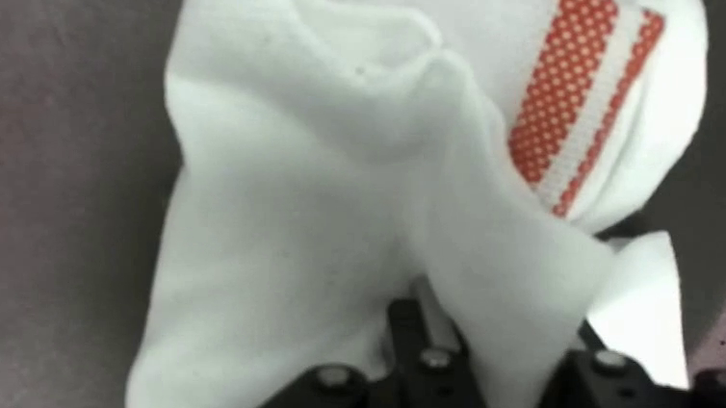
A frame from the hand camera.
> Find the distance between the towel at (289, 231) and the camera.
About 0.150 m.
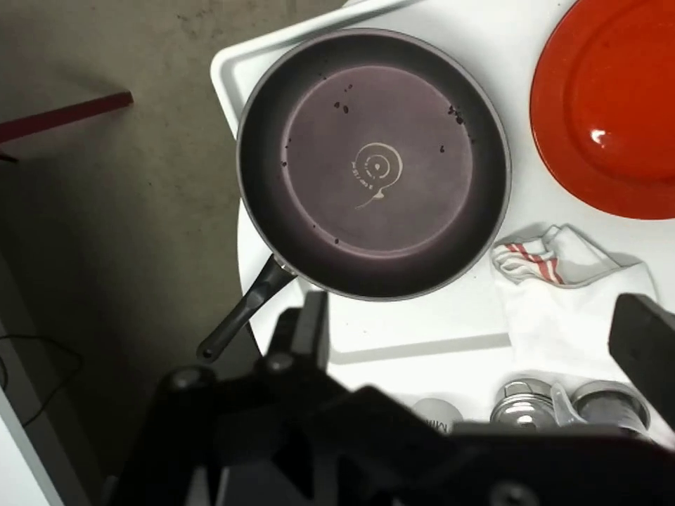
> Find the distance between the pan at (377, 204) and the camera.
About 0.645 m.
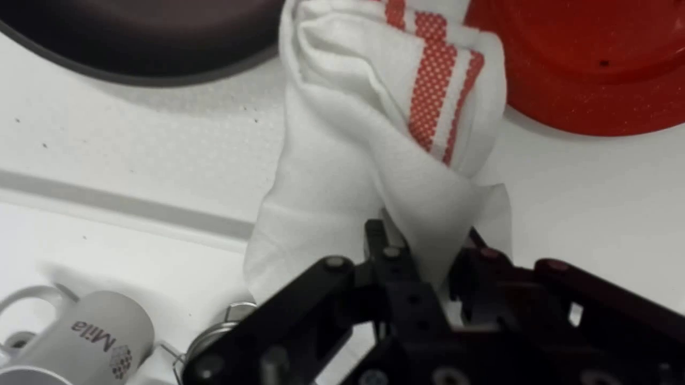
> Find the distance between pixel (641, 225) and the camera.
About 0.327 m.
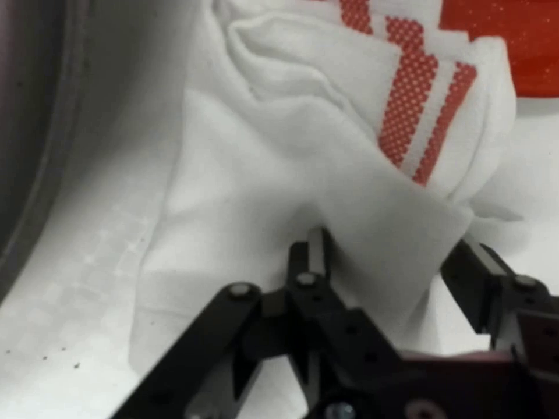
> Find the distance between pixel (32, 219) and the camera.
About 0.145 m.
